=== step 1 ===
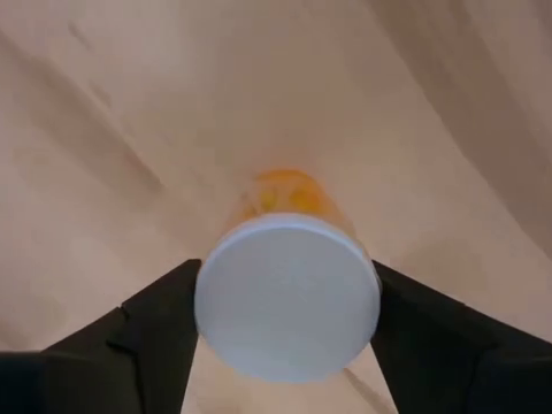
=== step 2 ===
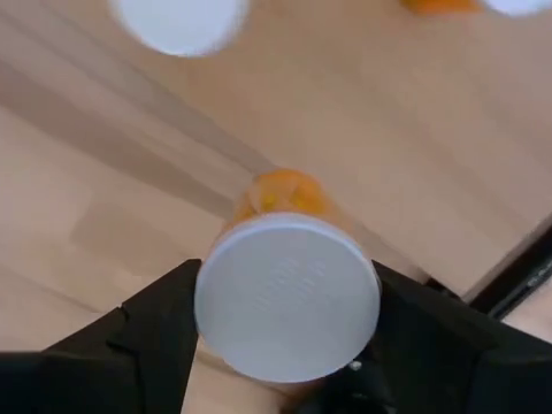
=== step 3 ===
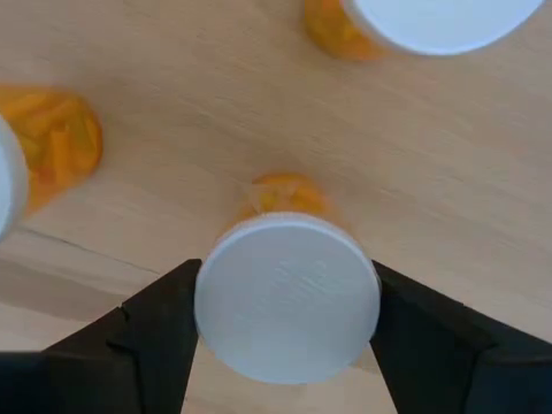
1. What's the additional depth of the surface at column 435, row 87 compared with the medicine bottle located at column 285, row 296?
5.7 centimeters, approximately.
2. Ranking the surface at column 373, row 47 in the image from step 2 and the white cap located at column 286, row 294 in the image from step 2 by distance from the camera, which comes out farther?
Probably the surface at column 373, row 47 in the image from step 2.
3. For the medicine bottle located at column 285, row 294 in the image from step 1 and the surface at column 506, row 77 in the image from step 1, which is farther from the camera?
Farther: the surface at column 506, row 77 in the image from step 1
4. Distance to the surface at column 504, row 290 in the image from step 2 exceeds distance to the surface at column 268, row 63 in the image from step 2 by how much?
13.5 centimeters more distance.
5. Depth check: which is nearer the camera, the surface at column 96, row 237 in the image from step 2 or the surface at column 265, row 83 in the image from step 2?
The surface at column 265, row 83 in the image from step 2.
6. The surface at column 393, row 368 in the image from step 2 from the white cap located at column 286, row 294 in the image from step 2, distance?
approx 3.0 centimeters
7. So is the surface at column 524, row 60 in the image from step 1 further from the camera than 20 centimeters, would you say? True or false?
False
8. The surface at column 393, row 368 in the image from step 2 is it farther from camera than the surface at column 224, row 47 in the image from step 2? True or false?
False
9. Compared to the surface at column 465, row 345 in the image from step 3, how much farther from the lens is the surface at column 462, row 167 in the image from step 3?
It's 9.3 centimeters deeper.
